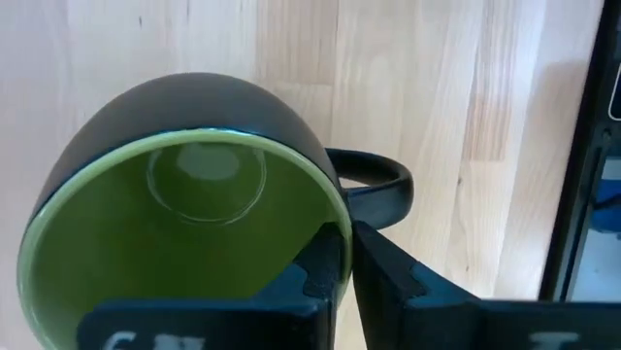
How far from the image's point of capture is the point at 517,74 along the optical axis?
209 mm

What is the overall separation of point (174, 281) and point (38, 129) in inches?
4.58

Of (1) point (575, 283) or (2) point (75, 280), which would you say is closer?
(2) point (75, 280)

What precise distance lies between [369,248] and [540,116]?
209 millimetres

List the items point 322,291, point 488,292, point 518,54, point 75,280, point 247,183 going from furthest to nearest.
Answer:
point 488,292 > point 518,54 > point 247,183 > point 75,280 > point 322,291

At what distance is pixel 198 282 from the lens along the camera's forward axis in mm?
129

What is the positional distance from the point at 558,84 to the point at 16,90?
32.7 cm

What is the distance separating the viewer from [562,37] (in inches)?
8.27

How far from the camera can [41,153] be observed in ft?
0.541

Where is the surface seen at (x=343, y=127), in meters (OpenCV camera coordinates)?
(0.018, -0.031, 0.193)

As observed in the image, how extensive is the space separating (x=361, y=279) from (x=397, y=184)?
1.76 inches

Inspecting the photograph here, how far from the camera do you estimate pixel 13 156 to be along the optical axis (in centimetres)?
16.3

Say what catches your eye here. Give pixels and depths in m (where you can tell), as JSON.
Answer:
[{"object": "handle", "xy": [374, 185]}, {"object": "green wall", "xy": [166, 233], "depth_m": 0.140}]

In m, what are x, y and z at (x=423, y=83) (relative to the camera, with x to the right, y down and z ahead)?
(0.070, -0.060, 0.197)

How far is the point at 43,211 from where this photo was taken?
0.072 metres

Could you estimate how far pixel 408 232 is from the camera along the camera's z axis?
8.53 inches

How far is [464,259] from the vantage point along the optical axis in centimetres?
23.0
